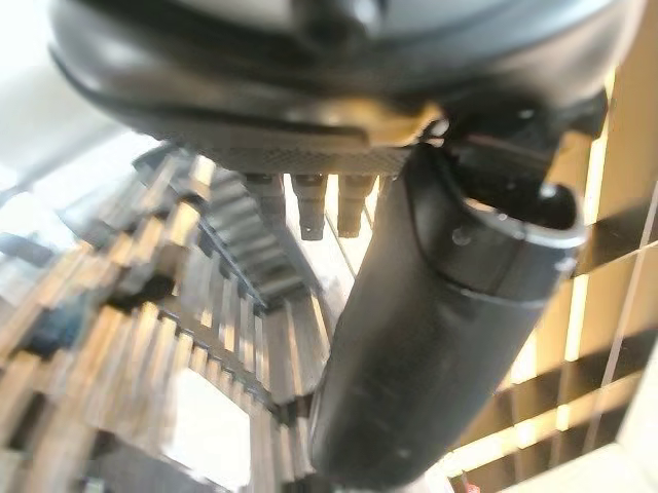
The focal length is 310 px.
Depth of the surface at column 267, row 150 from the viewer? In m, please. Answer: ~0.064 m
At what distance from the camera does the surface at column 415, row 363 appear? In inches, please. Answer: ~2.8 in
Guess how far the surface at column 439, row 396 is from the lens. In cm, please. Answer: ~7.4 cm
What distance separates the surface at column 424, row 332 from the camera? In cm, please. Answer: ~6.6 cm
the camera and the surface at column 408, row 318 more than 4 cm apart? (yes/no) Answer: yes
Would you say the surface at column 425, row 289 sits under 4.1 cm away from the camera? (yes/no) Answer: no
